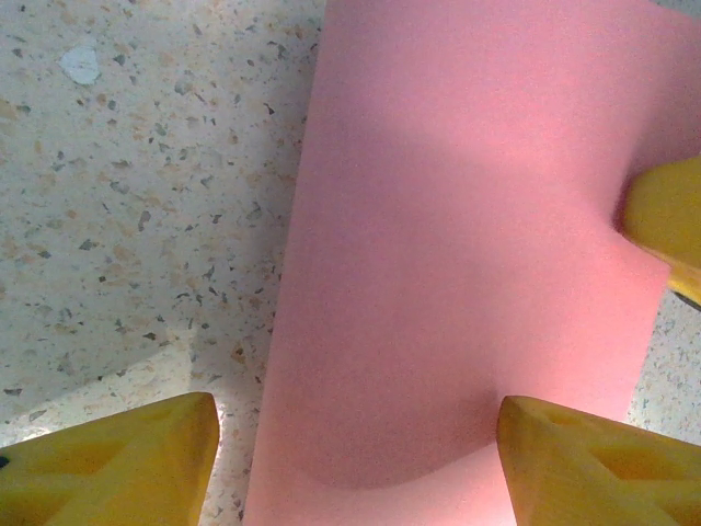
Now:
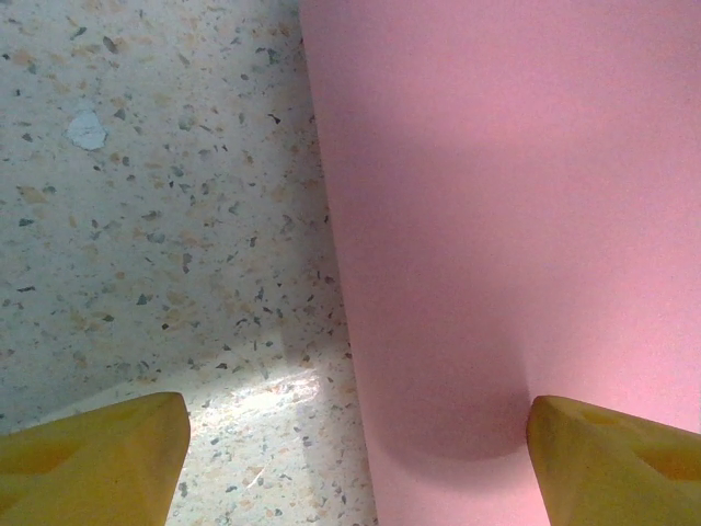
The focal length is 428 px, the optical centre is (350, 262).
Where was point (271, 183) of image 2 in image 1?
[249, 167]
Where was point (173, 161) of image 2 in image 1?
[159, 119]
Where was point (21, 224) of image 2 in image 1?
out of view
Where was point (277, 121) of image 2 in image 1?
[271, 111]
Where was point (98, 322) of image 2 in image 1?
[31, 255]
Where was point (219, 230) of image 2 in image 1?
[186, 198]
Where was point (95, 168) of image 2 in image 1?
[79, 102]
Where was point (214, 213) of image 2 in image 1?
[185, 180]
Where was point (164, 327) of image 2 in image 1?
[101, 279]
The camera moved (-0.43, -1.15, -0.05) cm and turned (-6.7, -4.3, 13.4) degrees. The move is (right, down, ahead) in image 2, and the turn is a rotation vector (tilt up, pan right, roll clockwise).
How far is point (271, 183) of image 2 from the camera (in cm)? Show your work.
Same point in image 1: (249, 167)
Lens distortion: small
Corrected for the turn = (249, 167) rotated by (6.7, 4.3, -13.4) degrees = (254, 138)
Shift in y = 138 - 183 = -45 px
Pixels from centre = 138 - 262 = -124 px
Depth = (focal length * move down - pixels from centre * move ahead) / shift = (428 * (-1.15) - (-124) * (-0.05)) / (-45) = (-492.2 - 6.2) / (-45) = -498.4 / (-45) = 11.1 cm
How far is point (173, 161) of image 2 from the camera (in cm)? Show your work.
Same point in image 1: (159, 119)
Lens distortion: small
Corrected for the turn = (159, 119) rotated by (6.7, 4.3, -13.4) degrees = (156, 113)
Shift in y = 113 - 161 = -48 px
Pixels from centre = 113 - 262 = -149 px
Depth = (focal length * move down - pixels from centre * move ahead) / shift = (428 * (-1.15) - (-149) * (-0.05)) / (-48) = (-492.2 - 7.45) / (-48) = -499.65 / (-48) = 10.4 cm
